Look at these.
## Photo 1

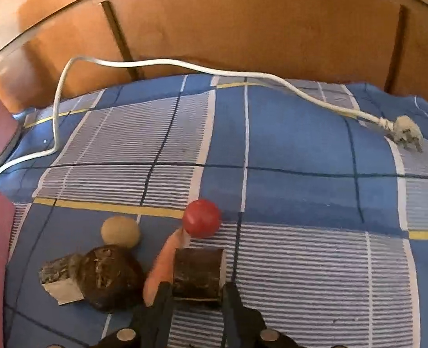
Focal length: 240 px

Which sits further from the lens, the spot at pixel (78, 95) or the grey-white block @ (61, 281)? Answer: the spot at pixel (78, 95)
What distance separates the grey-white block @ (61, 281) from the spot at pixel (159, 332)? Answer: 8.9 centimetres
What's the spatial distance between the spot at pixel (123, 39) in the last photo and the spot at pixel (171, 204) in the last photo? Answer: 27.6 centimetres
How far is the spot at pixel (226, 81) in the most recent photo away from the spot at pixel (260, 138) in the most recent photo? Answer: 9.1 centimetres
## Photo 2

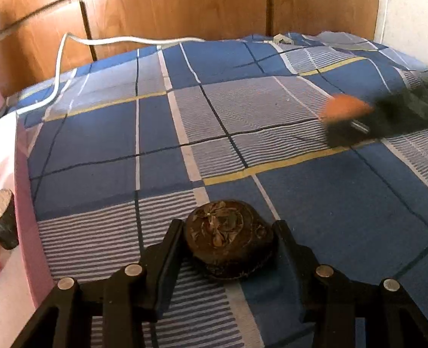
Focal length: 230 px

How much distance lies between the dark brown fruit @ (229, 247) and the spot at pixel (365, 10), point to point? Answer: 74.4 centimetres
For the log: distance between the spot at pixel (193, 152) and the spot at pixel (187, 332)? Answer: 12.9 centimetres
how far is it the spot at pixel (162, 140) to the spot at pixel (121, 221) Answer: 8.4 centimetres
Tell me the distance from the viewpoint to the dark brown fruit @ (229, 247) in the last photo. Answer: 9.5 centimetres
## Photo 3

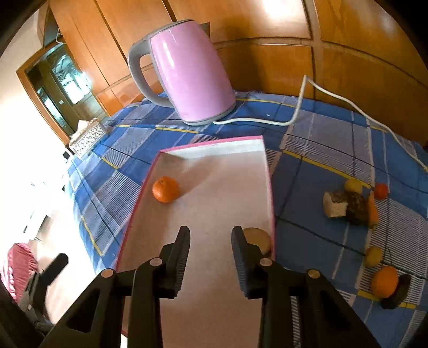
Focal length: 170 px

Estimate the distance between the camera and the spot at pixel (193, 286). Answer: 16.3 centimetres
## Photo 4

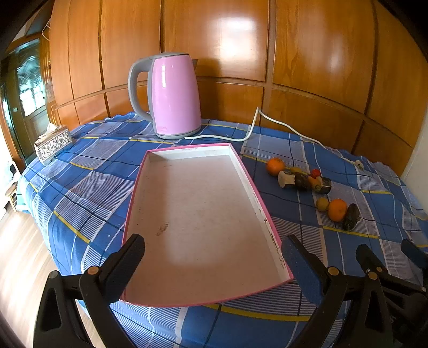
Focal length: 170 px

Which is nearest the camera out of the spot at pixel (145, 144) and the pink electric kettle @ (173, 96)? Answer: the pink electric kettle @ (173, 96)
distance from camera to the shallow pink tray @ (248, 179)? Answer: 26.6 centimetres
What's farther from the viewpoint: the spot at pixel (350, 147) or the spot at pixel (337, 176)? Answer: the spot at pixel (350, 147)
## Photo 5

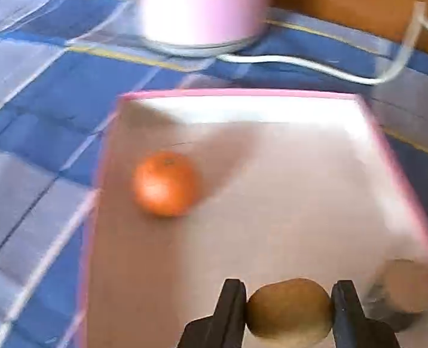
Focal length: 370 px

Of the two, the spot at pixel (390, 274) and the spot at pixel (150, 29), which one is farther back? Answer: the spot at pixel (150, 29)
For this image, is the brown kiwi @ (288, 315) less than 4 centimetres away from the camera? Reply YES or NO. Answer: NO
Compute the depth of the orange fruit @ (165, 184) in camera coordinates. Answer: 20.8 centimetres
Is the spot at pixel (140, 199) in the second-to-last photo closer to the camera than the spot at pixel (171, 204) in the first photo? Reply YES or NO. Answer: NO
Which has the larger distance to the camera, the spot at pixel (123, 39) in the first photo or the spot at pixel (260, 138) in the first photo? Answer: the spot at pixel (123, 39) in the first photo
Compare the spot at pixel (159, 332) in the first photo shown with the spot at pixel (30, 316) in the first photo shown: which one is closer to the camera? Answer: the spot at pixel (159, 332) in the first photo shown
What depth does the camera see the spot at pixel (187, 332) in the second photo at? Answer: 8.5 centimetres
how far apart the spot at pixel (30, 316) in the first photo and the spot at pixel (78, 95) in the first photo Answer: 37.1 centimetres
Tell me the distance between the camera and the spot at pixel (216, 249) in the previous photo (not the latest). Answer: 20.1 centimetres
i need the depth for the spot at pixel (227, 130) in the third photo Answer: 31.5 centimetres
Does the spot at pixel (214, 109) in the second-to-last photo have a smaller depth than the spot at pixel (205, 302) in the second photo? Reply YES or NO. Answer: NO
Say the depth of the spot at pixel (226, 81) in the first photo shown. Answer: 26.2 centimetres
